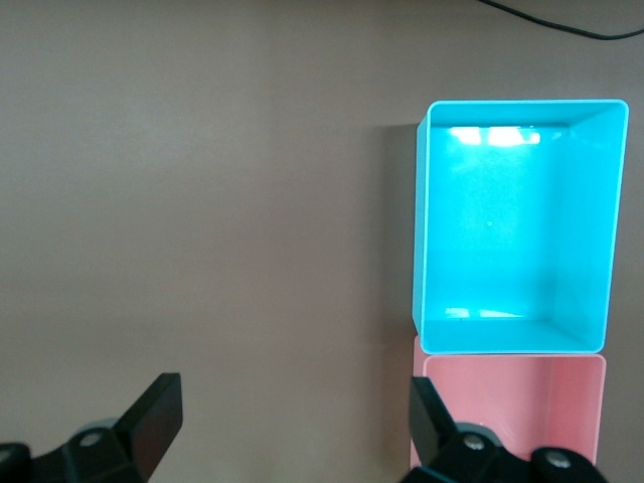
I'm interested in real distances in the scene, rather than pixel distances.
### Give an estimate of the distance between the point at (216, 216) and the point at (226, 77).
about 0.202 metres

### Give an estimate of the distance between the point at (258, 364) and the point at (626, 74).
about 0.691 metres

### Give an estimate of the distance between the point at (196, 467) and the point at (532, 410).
about 0.562 metres

